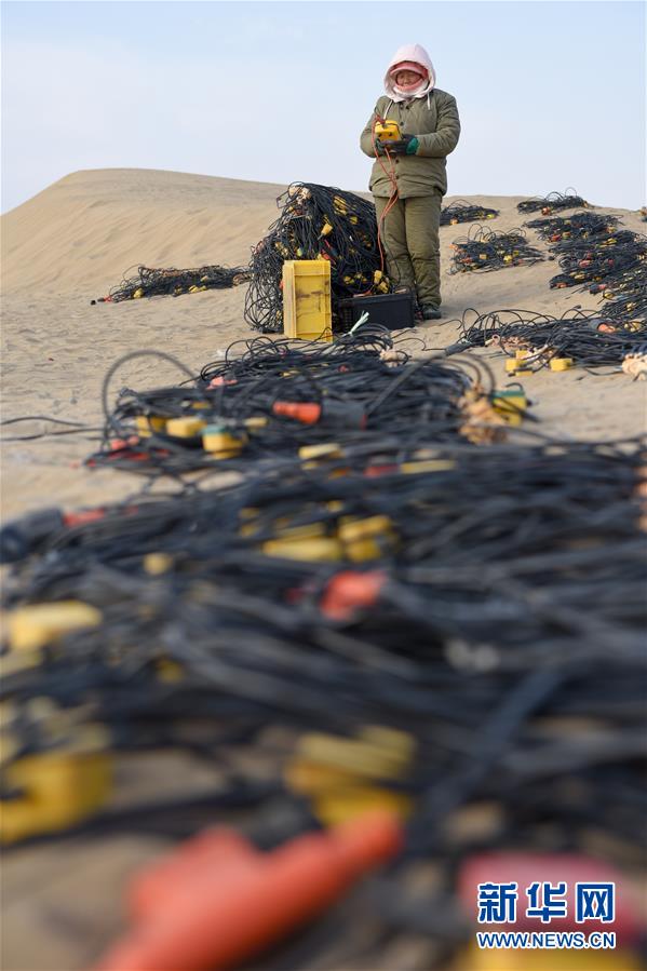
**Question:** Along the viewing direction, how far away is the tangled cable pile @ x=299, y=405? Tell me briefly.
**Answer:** Estimated at 478 centimetres.

